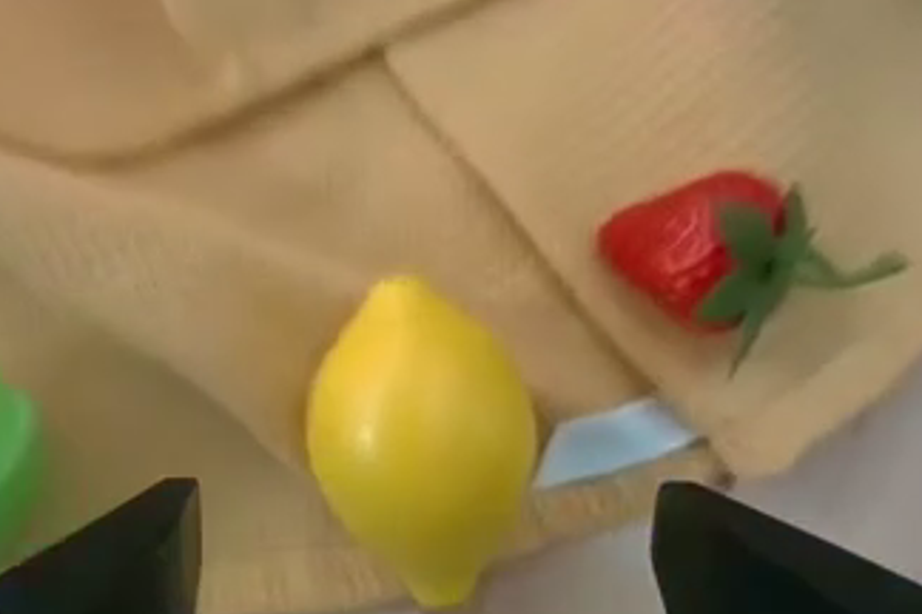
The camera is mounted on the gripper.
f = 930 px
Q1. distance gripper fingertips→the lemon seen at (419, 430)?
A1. 5.6 cm

